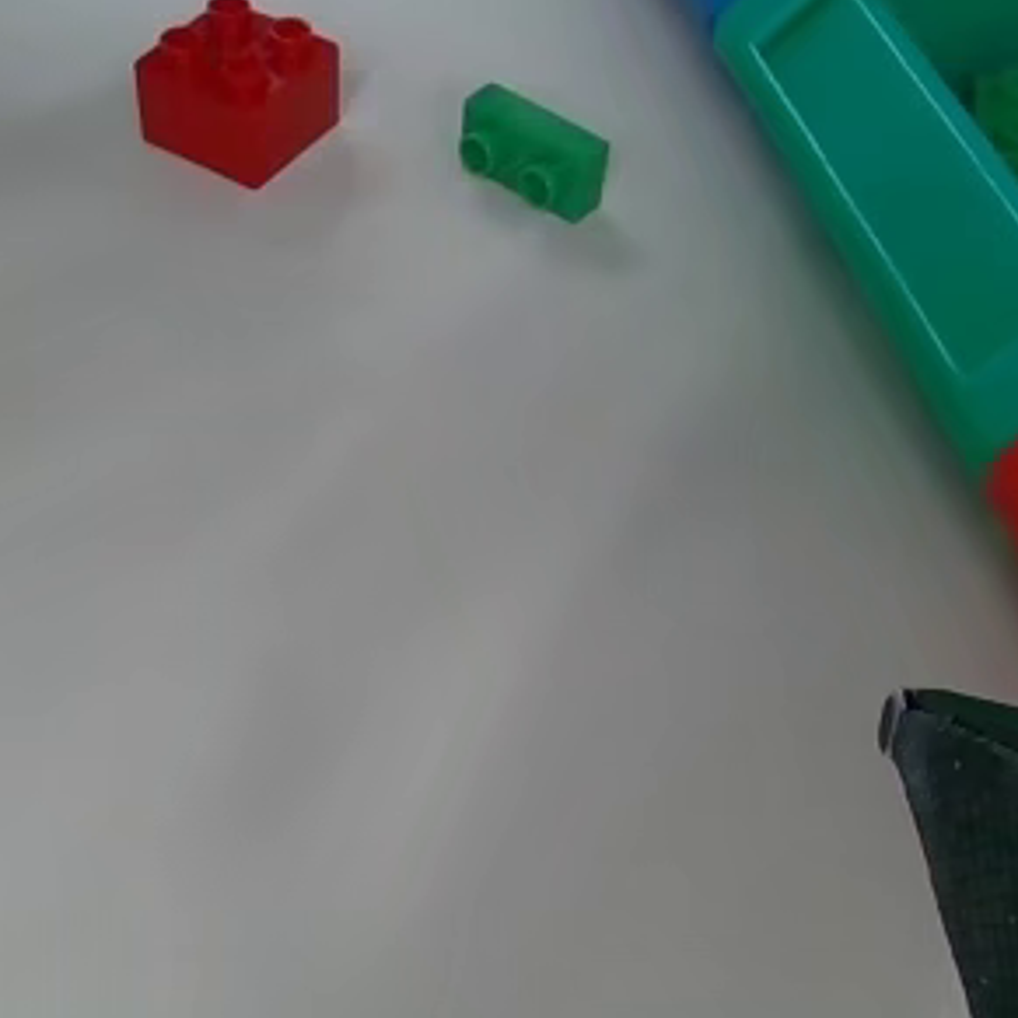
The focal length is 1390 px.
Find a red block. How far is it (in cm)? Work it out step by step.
Location: (243, 85)
Edge pixels: (152, 49), (331, 128)
Span in the image = √((331 − 152)² + (128 − 49)²) = 196 px
Actual span ≈ 4.1 cm
Distance from the camera = focal length × actual span ÷ span in the image = 1390 × 4.1 ÷ 196 = 29.1 cm
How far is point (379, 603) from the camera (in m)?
0.228
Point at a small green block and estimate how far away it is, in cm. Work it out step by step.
Location: (522, 141)
Edge pixels: (466, 120), (603, 189)
Span in the image = √((603 − 466)² + (189 − 120)²) = 153 px
Actual span ≈ 3.3 cm
Distance from the camera = focal length × actual span ÷ span in the image = 1390 × 3.3 ÷ 153 = 30.0 cm
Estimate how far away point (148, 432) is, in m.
0.250
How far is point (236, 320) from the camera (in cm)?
26.8
